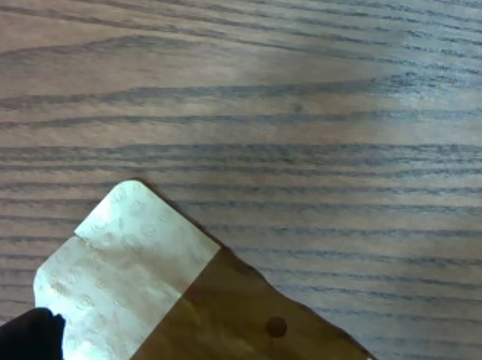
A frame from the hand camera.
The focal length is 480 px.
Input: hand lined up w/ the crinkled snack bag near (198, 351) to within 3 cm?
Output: No.
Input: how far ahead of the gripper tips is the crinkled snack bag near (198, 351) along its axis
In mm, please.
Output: 45 mm.
